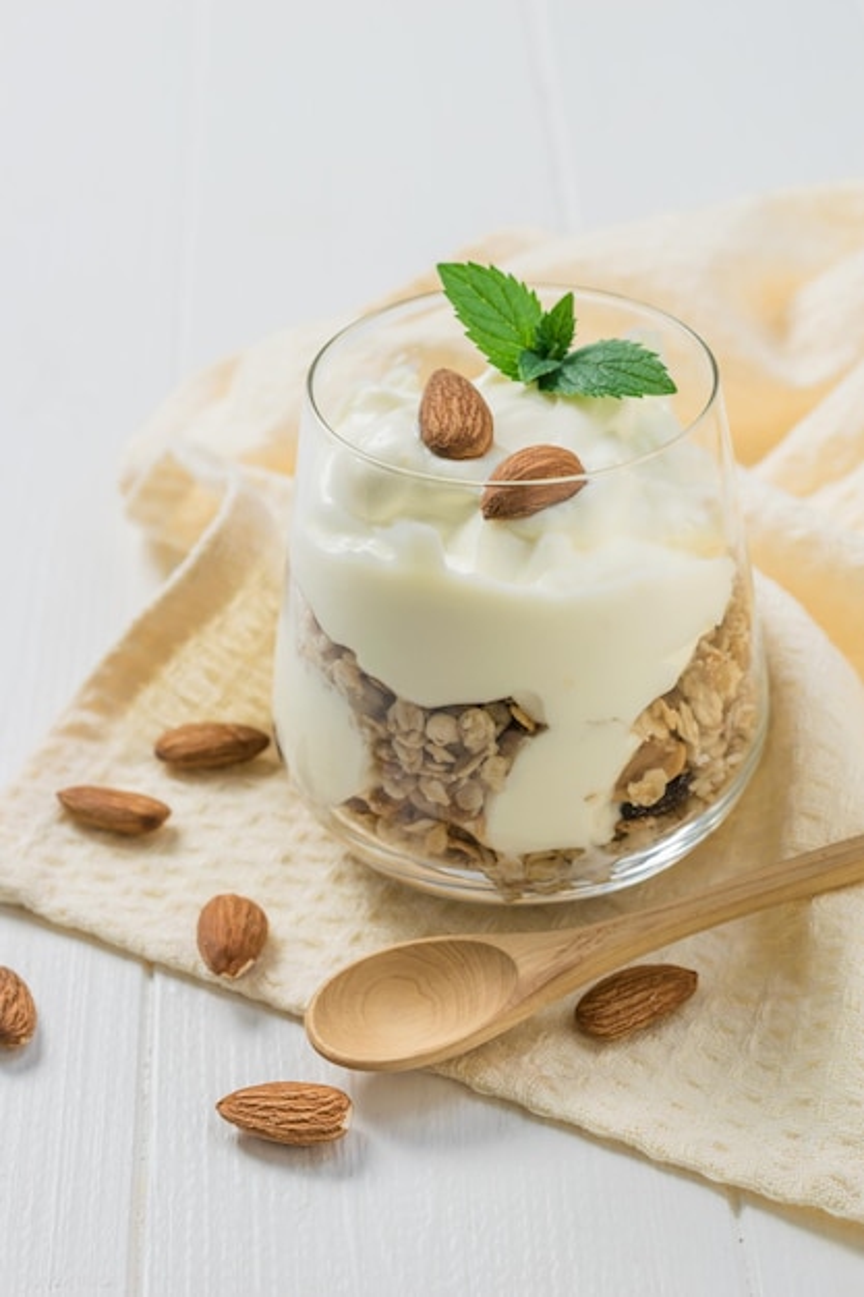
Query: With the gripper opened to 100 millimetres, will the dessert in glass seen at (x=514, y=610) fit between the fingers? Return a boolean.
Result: True
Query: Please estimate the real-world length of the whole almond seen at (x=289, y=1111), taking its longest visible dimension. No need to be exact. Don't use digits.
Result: Twenty-two millimetres.
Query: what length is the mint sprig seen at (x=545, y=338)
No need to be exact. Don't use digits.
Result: Forty-six millimetres.
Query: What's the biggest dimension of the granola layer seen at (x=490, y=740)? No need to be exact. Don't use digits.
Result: Seventy-four millimetres.
